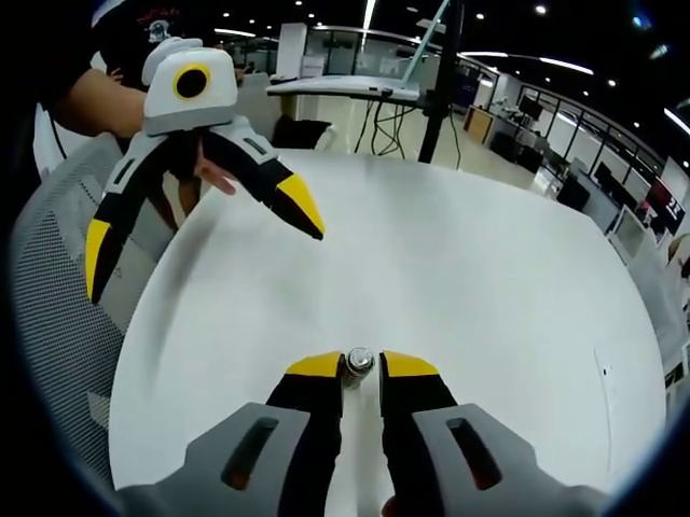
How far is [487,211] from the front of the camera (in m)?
0.351

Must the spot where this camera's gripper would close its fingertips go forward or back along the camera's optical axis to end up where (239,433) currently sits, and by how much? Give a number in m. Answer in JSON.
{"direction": "back", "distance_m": 0.084}

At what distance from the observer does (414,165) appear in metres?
0.439

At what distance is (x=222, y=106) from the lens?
0.395 feet

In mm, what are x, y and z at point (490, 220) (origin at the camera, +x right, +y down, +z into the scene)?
(226, -57, 331)

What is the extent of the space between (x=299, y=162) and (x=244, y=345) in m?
0.333

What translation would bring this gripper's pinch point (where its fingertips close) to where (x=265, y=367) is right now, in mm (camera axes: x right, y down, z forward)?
(-69, 21, 18)

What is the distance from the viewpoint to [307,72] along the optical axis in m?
3.799

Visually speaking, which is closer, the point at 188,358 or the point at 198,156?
the point at 188,358

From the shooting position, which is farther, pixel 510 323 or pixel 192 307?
pixel 510 323

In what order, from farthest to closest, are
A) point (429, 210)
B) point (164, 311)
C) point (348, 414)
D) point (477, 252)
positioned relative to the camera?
point (429, 210), point (477, 252), point (164, 311), point (348, 414)

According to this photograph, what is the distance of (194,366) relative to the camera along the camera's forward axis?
129 mm

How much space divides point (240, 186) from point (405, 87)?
0.300 meters

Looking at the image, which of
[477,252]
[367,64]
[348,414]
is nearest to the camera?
[348,414]

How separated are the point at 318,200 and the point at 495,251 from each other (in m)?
0.254

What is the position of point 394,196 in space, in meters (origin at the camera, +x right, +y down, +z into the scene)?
(0.059, -0.087, 0.331)

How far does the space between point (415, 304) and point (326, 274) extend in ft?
0.289

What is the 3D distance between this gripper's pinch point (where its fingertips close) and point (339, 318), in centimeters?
6.0

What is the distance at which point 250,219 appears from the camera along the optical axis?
10.08 inches

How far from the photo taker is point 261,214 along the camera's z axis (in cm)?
26.4

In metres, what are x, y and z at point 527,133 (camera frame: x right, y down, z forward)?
(3.511, -2.472, 3.131)

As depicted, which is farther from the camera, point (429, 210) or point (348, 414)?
point (429, 210)

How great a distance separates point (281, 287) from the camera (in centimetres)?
19.7

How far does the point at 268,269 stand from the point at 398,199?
0.212m

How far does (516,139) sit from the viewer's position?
10.939 feet

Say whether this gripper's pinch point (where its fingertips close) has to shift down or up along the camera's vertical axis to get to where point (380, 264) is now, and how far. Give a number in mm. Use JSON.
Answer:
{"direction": "up", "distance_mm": 52}

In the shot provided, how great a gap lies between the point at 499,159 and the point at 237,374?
488.8 centimetres
